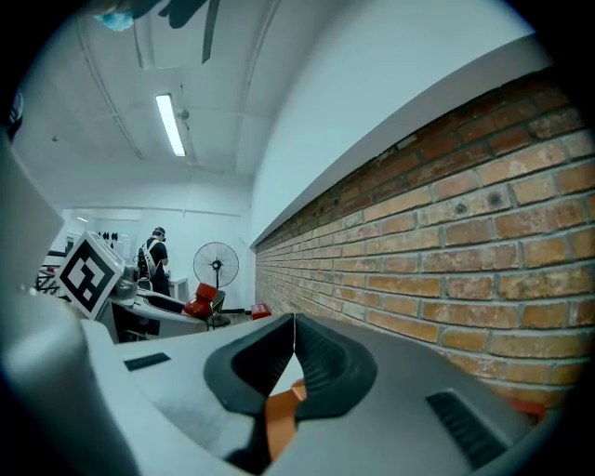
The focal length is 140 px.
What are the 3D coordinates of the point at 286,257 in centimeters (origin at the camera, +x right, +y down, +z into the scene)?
(-8.7, 12.6, 114.5)

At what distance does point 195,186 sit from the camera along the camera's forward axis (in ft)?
8.637

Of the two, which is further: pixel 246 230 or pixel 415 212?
pixel 246 230

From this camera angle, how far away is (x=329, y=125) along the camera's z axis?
443 millimetres

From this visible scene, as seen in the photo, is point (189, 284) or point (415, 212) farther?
point (189, 284)

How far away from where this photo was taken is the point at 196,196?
2.621 metres

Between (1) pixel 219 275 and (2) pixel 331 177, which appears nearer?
(2) pixel 331 177

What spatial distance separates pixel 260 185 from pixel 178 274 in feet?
7.830

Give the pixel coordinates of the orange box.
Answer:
[279, 416]

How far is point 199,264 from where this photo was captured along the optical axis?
2156 mm

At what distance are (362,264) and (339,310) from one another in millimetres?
227

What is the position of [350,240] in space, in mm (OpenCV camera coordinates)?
(205, -6, 528)

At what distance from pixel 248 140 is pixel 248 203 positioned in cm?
131.6

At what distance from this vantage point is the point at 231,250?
245.8 centimetres

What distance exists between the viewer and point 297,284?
0.928 metres

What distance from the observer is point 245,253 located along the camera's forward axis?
2844mm

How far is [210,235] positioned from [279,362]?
10.245 ft

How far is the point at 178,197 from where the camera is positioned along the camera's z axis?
8.081 feet
